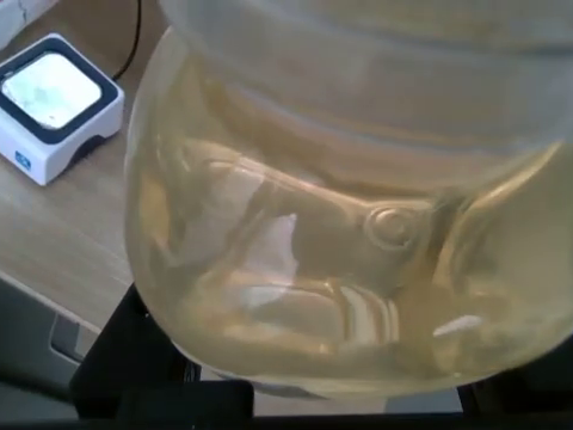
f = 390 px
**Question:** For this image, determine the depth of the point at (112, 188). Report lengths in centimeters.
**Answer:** It's about 41.1 centimeters away.

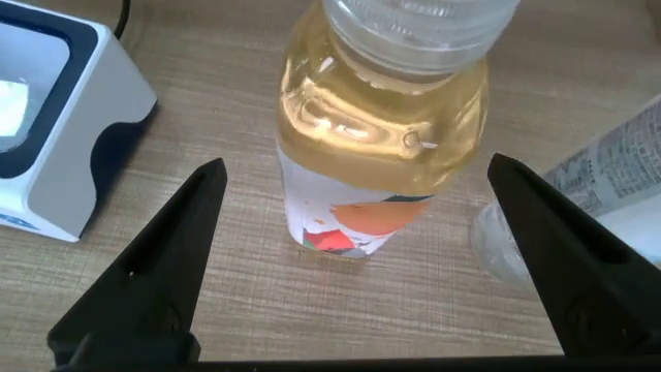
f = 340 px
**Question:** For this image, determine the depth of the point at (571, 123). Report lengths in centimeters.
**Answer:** It's about 27.7 centimeters away.

